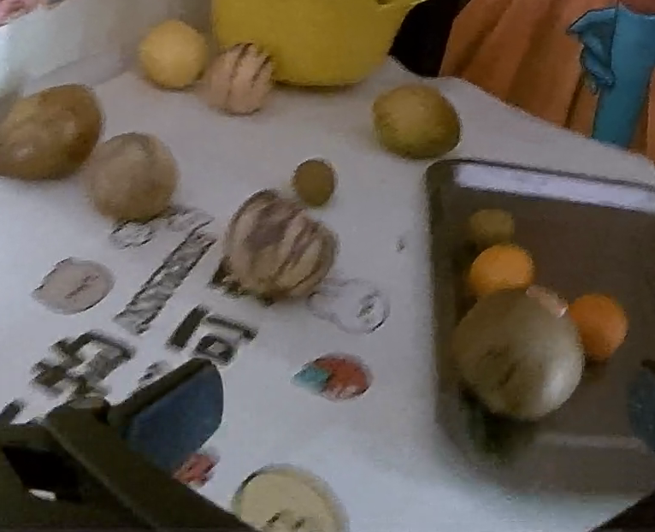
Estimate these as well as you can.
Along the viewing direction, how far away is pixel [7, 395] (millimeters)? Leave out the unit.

220

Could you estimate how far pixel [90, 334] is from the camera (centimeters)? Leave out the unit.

26.0

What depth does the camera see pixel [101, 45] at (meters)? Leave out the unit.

0.453

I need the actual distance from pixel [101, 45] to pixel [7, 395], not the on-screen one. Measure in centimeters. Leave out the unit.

32.4

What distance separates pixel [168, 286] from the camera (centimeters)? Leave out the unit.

29.8

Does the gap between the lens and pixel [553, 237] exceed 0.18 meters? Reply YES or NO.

YES

